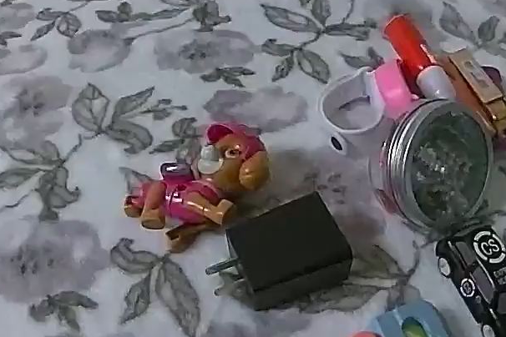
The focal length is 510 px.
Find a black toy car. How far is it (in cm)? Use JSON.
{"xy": [493, 285], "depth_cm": 23.1}
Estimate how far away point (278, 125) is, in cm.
31.3
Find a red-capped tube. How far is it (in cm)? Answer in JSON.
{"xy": [416, 56], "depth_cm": 29.1}
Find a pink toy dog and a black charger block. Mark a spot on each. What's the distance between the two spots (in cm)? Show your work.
Pink toy dog: at (199, 188), depth ≈ 25.5 cm
Black charger block: at (290, 263), depth ≈ 23.1 cm
Difference across the image ≈ 5.8 cm
Depth difference = 25.5 − 23.1 = 2.4 cm
Straight-line distance = √(difference across the image² + depth difference²) = √(5.8² + 2.4²) = 6.3 cm
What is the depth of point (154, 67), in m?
0.341
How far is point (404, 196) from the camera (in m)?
0.241
